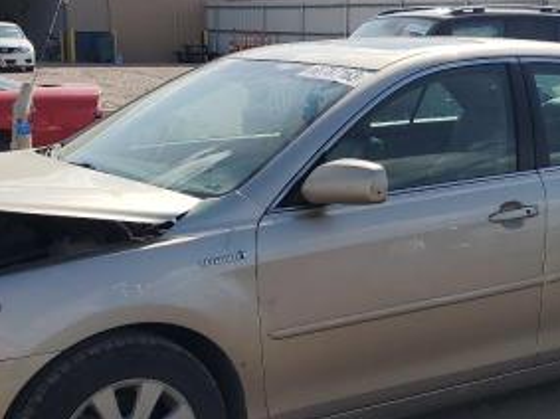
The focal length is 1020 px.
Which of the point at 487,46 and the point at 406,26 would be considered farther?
the point at 406,26

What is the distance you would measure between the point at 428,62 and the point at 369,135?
461 mm

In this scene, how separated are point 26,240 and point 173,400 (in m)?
0.71

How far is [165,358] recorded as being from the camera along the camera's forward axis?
10.6 ft

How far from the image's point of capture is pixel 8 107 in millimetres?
8087

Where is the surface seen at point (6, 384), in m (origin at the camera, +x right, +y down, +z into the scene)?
(-0.81, 0.52, 3.00)

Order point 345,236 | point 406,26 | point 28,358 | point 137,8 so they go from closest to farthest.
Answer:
point 28,358, point 345,236, point 406,26, point 137,8

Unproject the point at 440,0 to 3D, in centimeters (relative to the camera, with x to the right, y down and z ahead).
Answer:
(419, -543, 2732)

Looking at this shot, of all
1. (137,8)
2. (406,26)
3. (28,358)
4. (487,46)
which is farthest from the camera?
(137,8)

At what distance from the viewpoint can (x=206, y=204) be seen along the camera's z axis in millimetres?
3485

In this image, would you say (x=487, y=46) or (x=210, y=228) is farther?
(x=487, y=46)

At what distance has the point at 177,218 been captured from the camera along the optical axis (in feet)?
11.1

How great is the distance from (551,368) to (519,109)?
1082 millimetres

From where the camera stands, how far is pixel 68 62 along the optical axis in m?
38.3

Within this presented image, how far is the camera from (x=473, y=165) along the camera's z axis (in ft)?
13.2

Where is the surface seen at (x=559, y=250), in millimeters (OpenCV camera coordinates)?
(1120, 164, 4107)

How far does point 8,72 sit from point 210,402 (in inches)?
1136

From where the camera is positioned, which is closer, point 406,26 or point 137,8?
point 406,26

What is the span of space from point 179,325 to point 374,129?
109cm

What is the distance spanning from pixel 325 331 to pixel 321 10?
1254 inches

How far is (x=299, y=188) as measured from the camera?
3.57 m

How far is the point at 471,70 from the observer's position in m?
4.14

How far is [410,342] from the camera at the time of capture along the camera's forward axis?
148 inches
